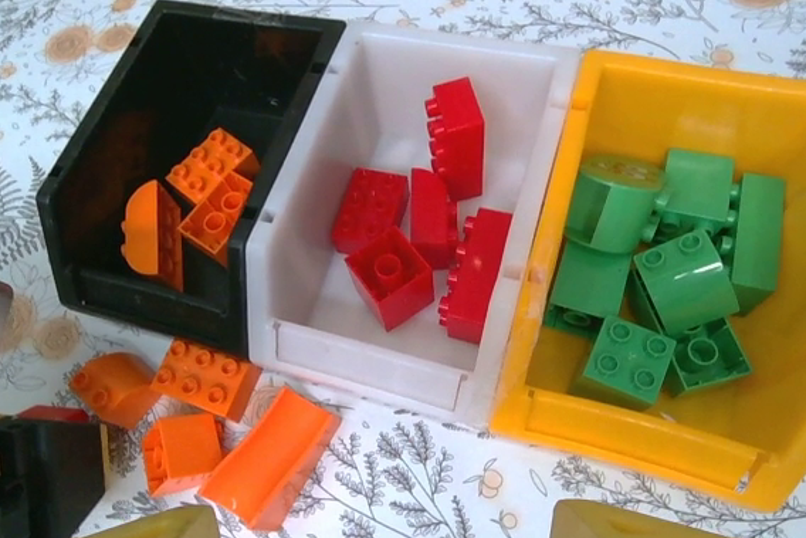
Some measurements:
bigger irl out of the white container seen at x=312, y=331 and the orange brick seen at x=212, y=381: the white container
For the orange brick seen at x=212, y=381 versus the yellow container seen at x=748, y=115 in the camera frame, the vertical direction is down.
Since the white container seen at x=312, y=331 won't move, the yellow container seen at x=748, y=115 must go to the left in the image to meet it.
